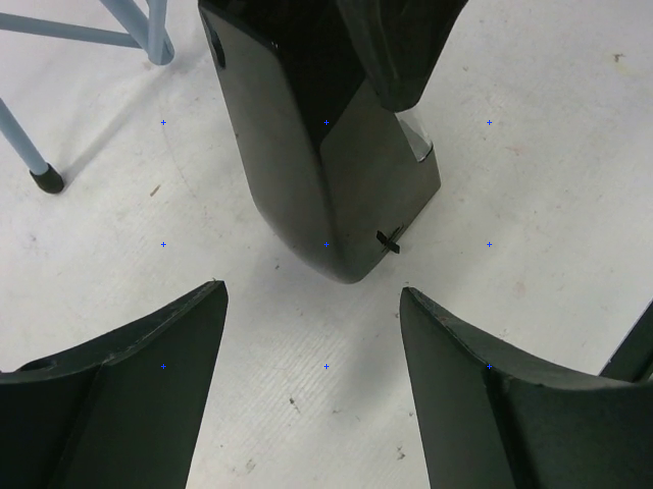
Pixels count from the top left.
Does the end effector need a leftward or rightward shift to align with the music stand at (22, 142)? To reach the music stand at (22, 142), the hand has to go left.
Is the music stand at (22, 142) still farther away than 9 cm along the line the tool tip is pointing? Yes
